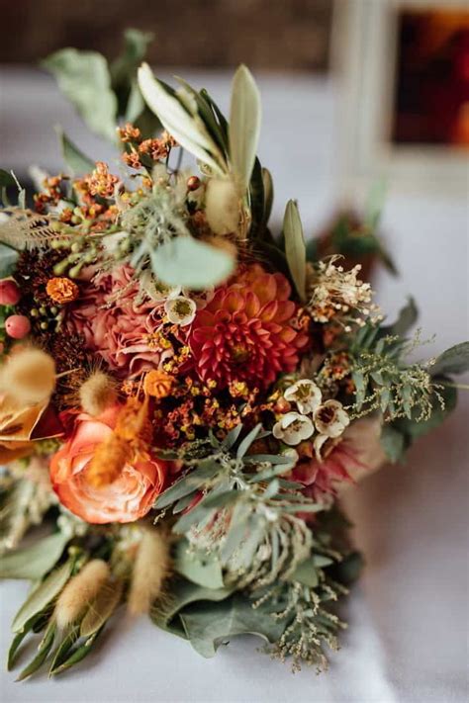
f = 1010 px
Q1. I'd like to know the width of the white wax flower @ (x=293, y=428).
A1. about 1.8 centimeters

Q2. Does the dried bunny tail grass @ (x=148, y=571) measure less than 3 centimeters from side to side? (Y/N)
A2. Y

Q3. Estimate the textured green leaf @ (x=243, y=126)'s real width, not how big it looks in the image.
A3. about 1.2 centimeters

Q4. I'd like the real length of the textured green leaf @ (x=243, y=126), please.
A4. about 5.2 centimeters

